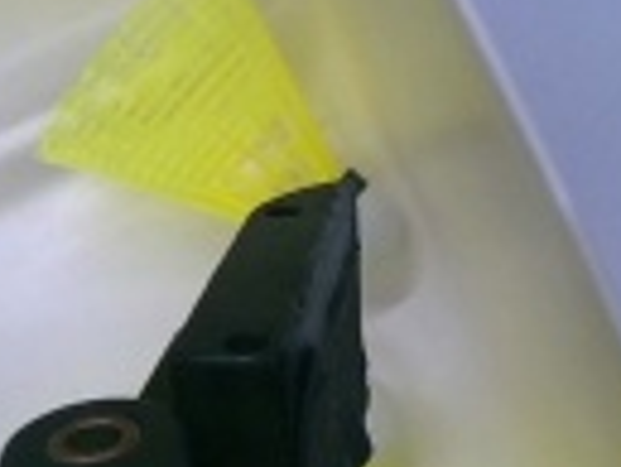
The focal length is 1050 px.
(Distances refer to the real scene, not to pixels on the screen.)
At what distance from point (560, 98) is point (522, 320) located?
2.41 inches

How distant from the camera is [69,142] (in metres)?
0.243

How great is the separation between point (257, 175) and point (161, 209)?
1.51 inches

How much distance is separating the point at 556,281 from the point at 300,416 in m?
0.194

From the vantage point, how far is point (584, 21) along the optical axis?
0.281 metres

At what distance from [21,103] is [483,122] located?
0.121 meters

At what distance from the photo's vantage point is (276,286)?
9.5 centimetres

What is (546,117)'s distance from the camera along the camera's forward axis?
0.277 meters

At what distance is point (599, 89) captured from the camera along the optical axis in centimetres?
27.6

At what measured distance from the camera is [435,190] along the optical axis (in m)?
0.276

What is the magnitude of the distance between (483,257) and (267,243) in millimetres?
174

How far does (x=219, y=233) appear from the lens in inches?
10.96

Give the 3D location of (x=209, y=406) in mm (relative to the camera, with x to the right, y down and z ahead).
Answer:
(-8, 14, 83)

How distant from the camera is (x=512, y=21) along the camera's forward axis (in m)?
0.284

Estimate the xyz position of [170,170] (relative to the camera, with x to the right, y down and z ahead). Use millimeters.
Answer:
(-31, -14, 250)

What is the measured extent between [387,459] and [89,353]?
8.1 centimetres

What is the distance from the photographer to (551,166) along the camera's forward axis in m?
0.274

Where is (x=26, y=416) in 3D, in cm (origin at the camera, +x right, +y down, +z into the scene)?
(-7.0, 4.6, 27.5)
